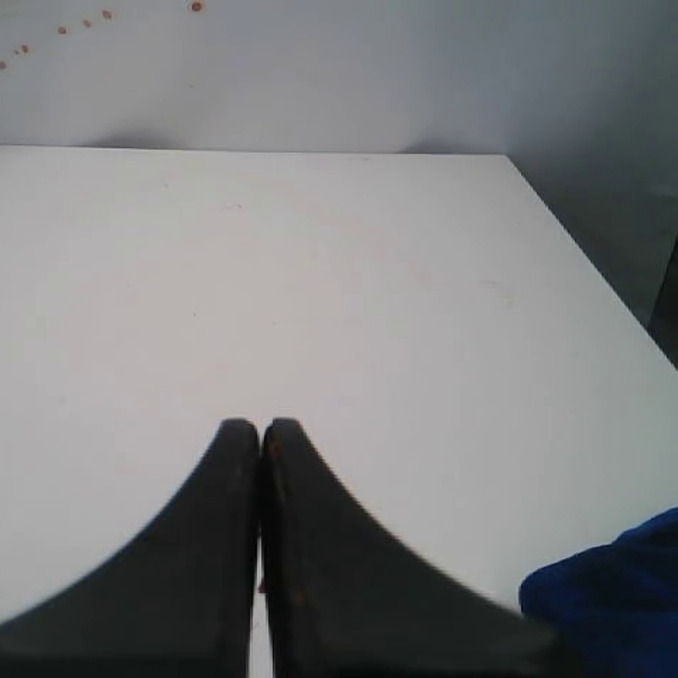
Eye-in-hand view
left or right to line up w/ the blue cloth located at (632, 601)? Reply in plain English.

With the gripper as reference, the blue cloth located at (632, 601) sits to the right.

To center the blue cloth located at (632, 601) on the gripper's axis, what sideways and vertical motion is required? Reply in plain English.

To line the gripper up with the blue cloth located at (632, 601) in its own frame, it should move 6.2 in to the right and 5.5 in down.

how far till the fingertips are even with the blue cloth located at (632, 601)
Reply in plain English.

The along-axis distance from the fingertips to the blue cloth located at (632, 601) works out to 5.0 in.

